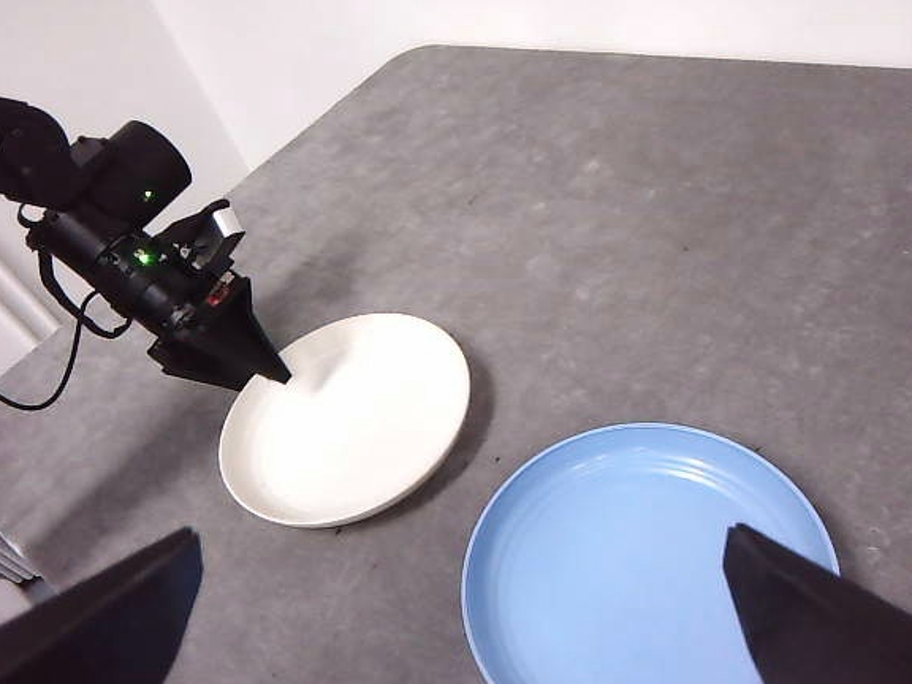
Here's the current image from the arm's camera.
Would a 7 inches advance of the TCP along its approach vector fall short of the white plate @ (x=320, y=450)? Yes
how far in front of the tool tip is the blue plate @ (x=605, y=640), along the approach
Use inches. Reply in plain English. The fingertips would draw even with the blue plate @ (x=605, y=640) after a forward move of 8.2 inches.
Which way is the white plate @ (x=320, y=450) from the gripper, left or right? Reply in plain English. The lateral correction needed for the white plate @ (x=320, y=450) is to the left.
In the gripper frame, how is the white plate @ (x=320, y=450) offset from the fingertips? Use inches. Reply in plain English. In the gripper's frame, the offset from the fingertips to the white plate @ (x=320, y=450) is 4.3 inches left, 7.0 inches down and 15.1 inches forward.
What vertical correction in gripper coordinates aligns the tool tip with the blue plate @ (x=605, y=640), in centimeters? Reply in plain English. In the gripper's frame, the vertical correction needed to align with the blue plate @ (x=605, y=640) is 20.4 centimeters down.
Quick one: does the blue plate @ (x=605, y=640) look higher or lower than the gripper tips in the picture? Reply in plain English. In the picture, the blue plate @ (x=605, y=640) appears lower than the gripper tips.
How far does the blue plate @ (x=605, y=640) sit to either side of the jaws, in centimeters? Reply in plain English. Seen from the wrist camera, the blue plate @ (x=605, y=640) is offset from the fingertips by 7.8 centimeters right.
